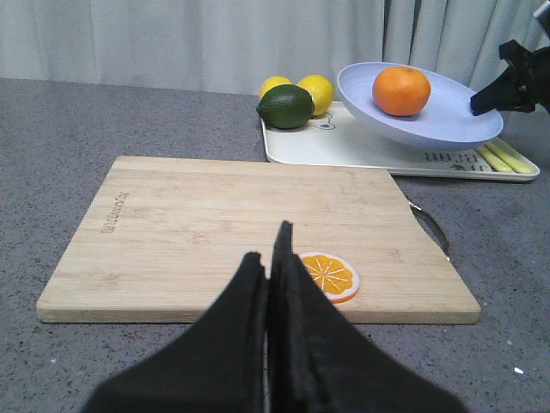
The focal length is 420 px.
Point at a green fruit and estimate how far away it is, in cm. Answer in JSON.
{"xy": [285, 107], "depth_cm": 62.0}
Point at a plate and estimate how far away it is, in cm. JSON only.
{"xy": [445, 125], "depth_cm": 58.6}
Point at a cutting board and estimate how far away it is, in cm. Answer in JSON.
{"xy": [163, 237], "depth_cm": 37.2}
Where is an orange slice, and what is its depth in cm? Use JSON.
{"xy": [335, 275], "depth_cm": 34.1}
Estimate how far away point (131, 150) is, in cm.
55.7
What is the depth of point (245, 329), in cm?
7.8
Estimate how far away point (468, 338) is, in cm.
32.3
